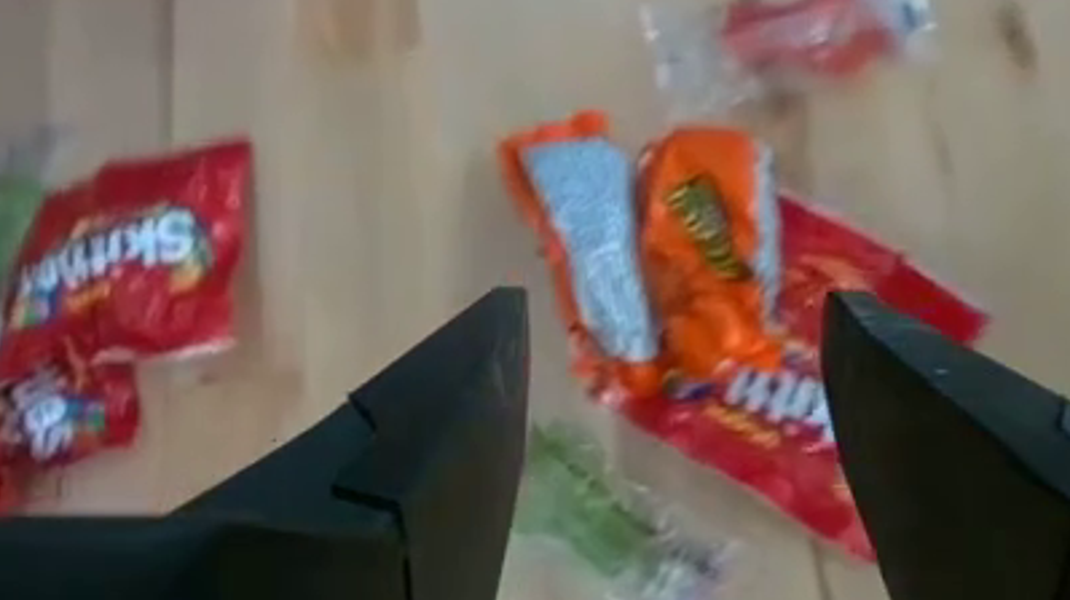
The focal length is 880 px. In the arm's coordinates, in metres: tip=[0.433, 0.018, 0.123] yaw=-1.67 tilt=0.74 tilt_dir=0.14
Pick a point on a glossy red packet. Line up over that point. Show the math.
Glossy red packet: pixel (746, 427)
Going straight down, the gripper lands at: (757, 425)
Gap right in the picture ~ -0.002 m
Gap up in the picture ~ 0.000 m
Picture right, in the arm's axes = (cos(yaw), sin(yaw)) = (cos(-1.67), sin(-1.67)) = (-0.099, -0.995)
Picture up, in the arm's axes = (-sin(yaw), cos(yaw)) = (0.995, -0.099)
Move = gap right * picture right + gap up * picture up = -0.002 * (-0.099, -0.995) + 0.000 * (0.995, -0.099) = (0.000, 0.002) m
Goal = tip + move = (0.433, 0.018) + (0.000, 0.002) = (0.433, 0.020) m
Length of the move = sqrt(0.000**2 + 0.002**2) = 0.002 m
Already lined up (within 0.02 m)? 0.002 < 0.02, so yes
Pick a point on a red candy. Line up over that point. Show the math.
Red candy: pixel (132, 247)
Going straight down, the gripper lands at: (757, 425)
Gap right in the picture ~ -0.177 m
Gap up in the picture ~ 0.052 m
Picture right, in the arm's axes = (cos(yaw), sin(yaw)) = (cos(-1.67), sin(-1.67)) = (-0.099, -0.995)
Picture up, in the arm's axes = (-sin(yaw), cos(yaw)) = (0.995, -0.099)
Move = gap right * picture right + gap up * picture up = -0.177 * (-0.099, -0.995) + 0.052 * (0.995, -0.099) = (0.069, 0.171) m
Goal = tip + move = (0.433, 0.018) + (0.069, 0.171) = (0.502, 0.189) m
Length of the move = sqrt(0.069**2 + 0.171**2) = 0.184 m
Already lined up (within 0.02 m)? 0.184 >= 0.02, so no
